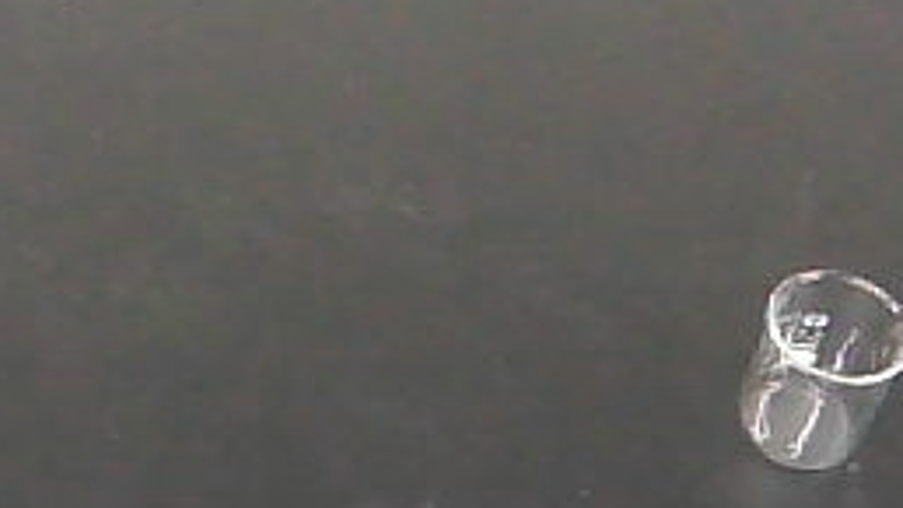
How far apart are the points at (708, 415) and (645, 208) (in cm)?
10.1
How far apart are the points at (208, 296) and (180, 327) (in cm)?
1.8
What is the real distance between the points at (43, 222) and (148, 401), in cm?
9.7
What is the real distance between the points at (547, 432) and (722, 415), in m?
0.067
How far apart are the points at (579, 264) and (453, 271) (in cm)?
4.9
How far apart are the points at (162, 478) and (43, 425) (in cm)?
5.0
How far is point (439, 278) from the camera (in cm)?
67.1
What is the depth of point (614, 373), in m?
0.637
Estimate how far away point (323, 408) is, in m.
0.634
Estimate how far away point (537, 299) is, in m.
0.664
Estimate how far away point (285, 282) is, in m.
0.673
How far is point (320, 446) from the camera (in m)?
0.624
